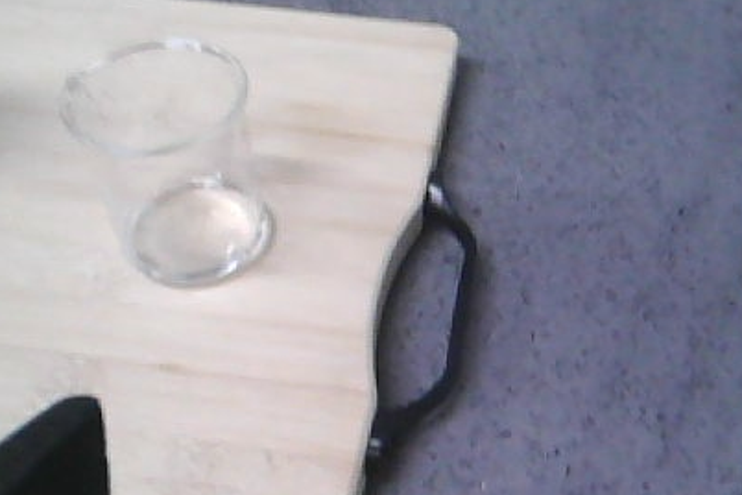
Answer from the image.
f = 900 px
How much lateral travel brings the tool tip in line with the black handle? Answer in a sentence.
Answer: Centering the tool tip on the black handle calls for a sideways translation of 13mm left.
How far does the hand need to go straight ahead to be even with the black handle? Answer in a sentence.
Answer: Moving straight along its axis, the tool tip reaches the level of the black handle after 116mm.
